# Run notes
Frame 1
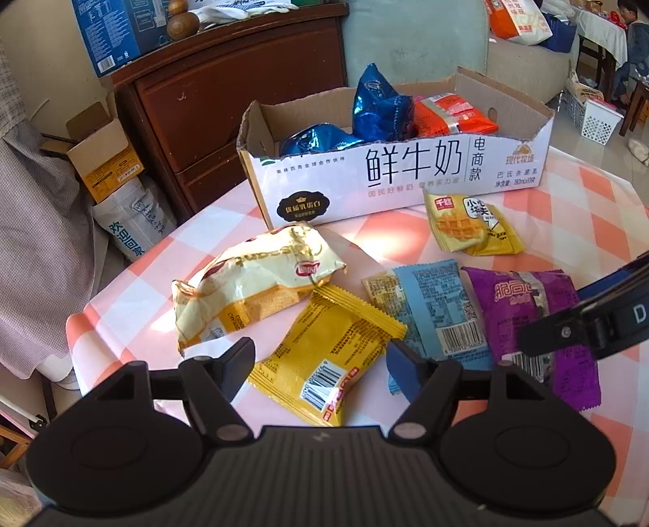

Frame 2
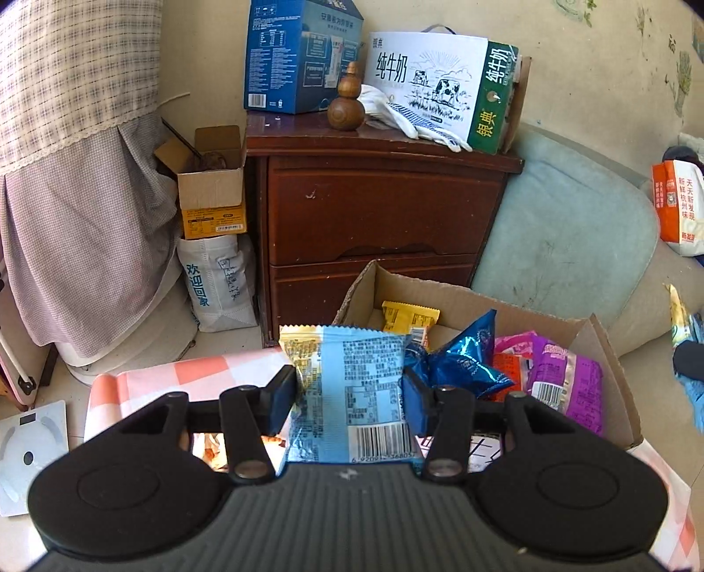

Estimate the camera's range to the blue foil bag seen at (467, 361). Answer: 242 millimeters.
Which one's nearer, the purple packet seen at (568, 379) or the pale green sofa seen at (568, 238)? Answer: The purple packet.
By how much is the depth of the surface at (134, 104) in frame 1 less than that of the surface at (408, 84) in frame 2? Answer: 192 millimeters.
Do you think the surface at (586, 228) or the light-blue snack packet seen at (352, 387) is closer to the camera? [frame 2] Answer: The light-blue snack packet seen at (352, 387).
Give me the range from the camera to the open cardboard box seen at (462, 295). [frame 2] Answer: 366 millimeters.
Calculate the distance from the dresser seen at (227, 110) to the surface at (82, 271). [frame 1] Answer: 410 millimeters.
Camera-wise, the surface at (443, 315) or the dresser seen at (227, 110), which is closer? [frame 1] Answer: The surface at (443, 315).
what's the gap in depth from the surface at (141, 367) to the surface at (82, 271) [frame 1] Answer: 366 millimeters.
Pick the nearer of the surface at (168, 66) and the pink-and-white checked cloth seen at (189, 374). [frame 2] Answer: The pink-and-white checked cloth seen at (189, 374).
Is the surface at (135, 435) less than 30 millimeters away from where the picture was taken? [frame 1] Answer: No.
